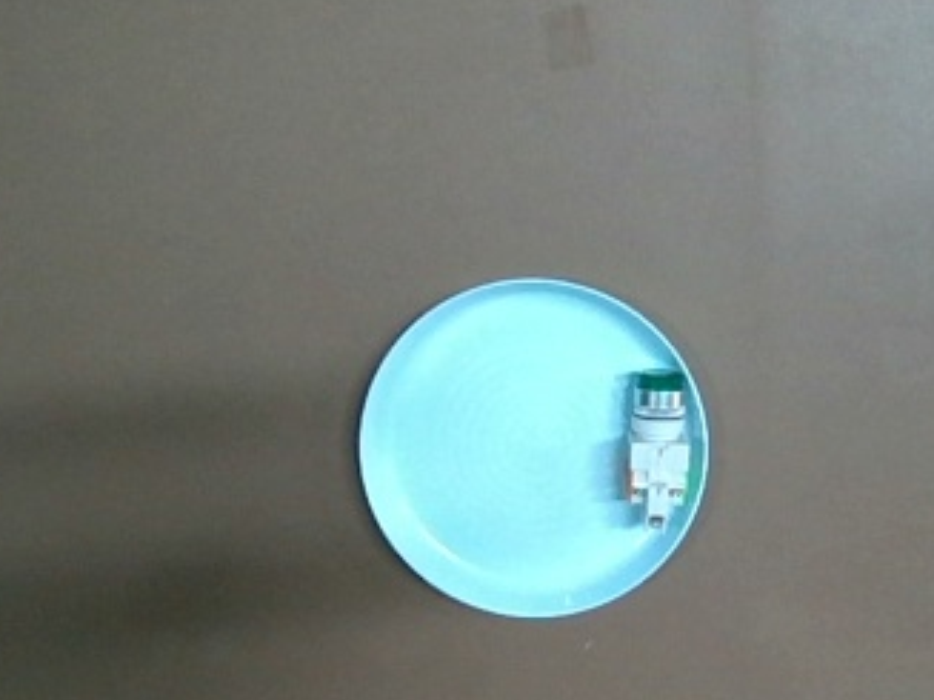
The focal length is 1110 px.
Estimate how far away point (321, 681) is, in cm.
62.4
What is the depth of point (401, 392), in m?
0.590
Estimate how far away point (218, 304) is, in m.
0.587
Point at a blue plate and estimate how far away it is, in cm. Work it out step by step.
Location: (492, 450)
Edges: (361, 448), (704, 448)
Size in the image = 704 − 361 = 343 px
True size ≈ 18.2 cm
Depth = focal length × true size / size in the image = 1110 × 18.2 / 343 = 58.9 cm
